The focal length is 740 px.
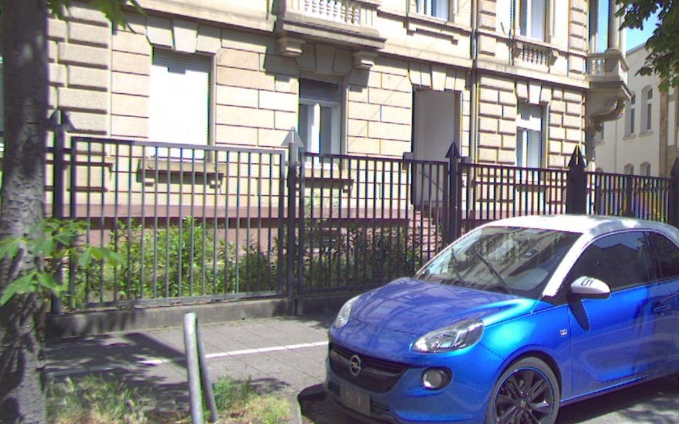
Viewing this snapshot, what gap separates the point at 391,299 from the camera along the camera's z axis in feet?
17.5

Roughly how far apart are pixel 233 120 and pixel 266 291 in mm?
6722

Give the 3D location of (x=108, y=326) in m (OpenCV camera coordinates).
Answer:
(-2.30, 1.13, 8.15)

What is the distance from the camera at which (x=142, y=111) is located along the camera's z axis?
1435 centimetres

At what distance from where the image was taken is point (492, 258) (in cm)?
552

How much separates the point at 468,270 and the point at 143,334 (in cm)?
388

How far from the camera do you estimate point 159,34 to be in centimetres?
1449

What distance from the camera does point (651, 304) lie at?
5400 millimetres

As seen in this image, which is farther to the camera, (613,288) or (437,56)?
(437,56)

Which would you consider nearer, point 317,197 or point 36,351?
point 36,351

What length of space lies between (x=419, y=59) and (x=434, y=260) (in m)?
12.0

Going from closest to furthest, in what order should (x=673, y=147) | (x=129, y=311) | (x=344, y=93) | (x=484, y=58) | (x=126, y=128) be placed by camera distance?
(x=129, y=311) < (x=126, y=128) < (x=344, y=93) < (x=484, y=58) < (x=673, y=147)

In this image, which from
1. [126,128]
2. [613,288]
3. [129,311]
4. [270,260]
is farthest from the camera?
[126,128]

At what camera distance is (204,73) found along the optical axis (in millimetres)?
15134

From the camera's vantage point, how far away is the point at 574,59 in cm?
1992

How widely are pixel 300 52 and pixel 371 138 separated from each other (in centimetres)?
239

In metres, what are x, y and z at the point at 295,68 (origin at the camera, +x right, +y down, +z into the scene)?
(-0.85, -2.87, 15.85)

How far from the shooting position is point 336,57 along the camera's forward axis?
16.3m

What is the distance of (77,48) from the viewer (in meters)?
13.6

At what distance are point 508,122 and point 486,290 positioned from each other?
1433 centimetres

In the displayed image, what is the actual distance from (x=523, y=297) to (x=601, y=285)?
589 millimetres

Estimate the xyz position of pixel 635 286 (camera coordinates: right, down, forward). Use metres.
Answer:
(2.26, 0.56, 5.40)

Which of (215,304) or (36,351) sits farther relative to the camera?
(215,304)
